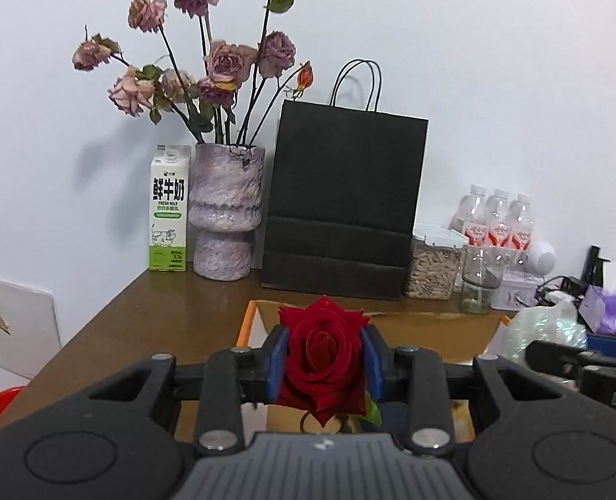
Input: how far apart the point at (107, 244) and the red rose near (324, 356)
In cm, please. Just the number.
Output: 77.4
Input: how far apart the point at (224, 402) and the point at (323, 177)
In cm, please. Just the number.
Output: 55.5
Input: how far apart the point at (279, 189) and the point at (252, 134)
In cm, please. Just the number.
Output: 15.3
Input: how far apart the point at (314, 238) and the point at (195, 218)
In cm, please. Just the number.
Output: 21.1
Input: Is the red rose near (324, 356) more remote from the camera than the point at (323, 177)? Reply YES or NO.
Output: NO.
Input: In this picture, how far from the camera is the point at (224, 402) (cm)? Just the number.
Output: 7.4
